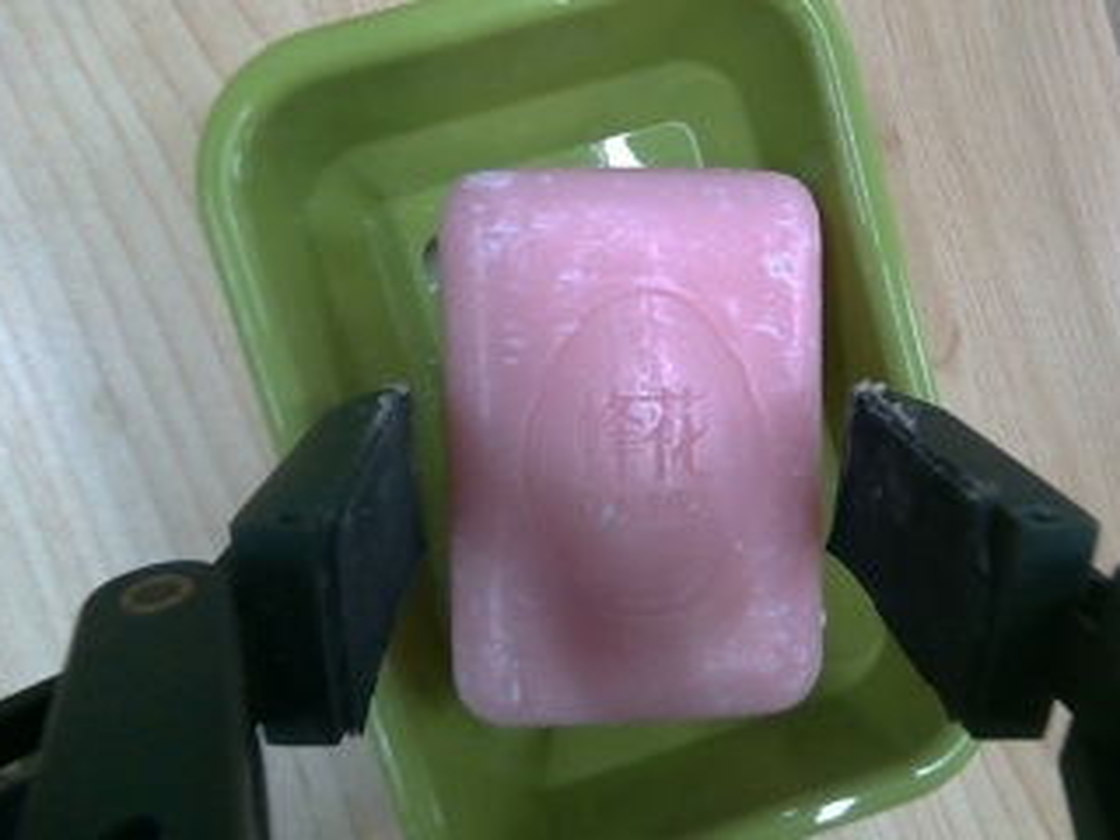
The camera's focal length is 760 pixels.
Now find how far the green oblong dish located at 267,159 is from the pink stamped soap bar located at 635,435. Tell me briefly. -> 63 millimeters or so.
real length of the pink stamped soap bar located at 635,435? Tell me briefly. -> My estimate is 61 millimeters.
How wide does the hand have to open to take the pink stamped soap bar located at 635,435? Tell me briefly. -> I'd estimate 41 millimeters.
